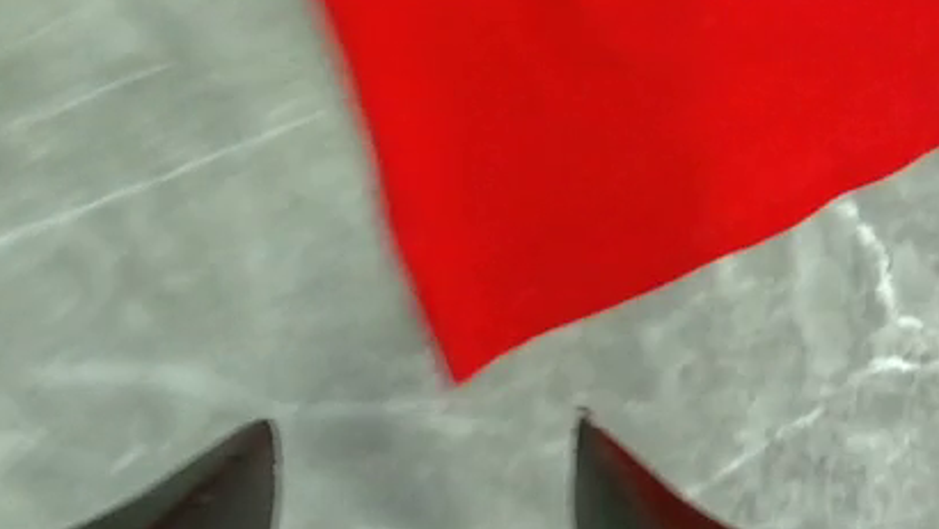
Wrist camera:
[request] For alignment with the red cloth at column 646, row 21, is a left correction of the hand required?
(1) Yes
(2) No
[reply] 2
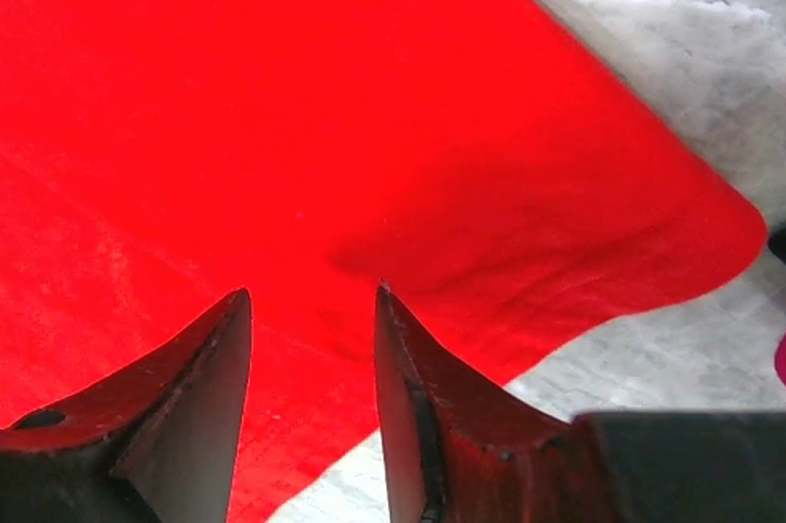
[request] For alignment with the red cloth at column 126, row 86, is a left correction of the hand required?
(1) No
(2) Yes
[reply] 2
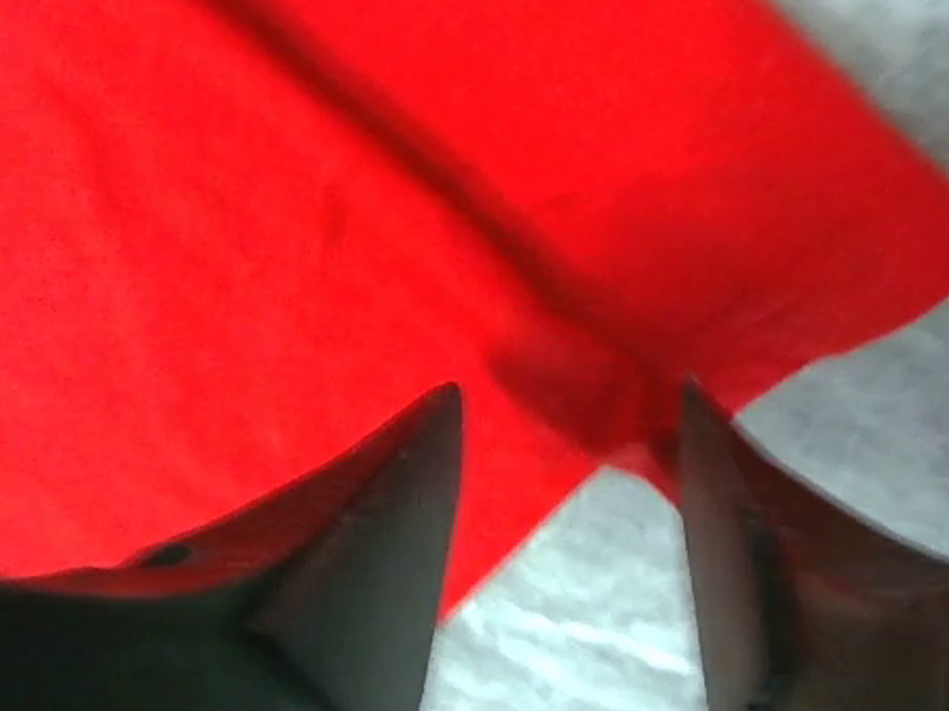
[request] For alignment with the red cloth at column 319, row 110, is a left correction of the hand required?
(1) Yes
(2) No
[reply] 1
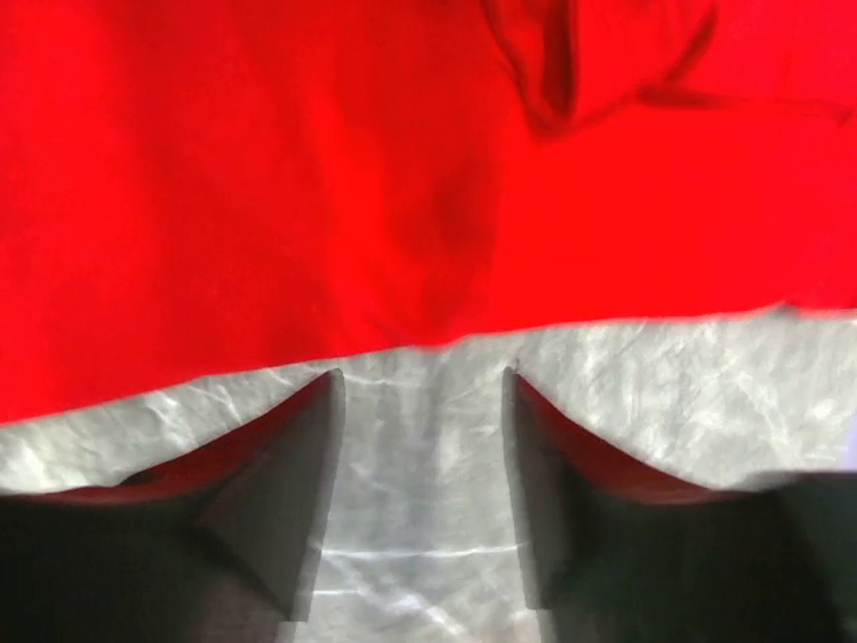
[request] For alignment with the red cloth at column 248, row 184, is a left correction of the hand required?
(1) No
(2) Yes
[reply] 2
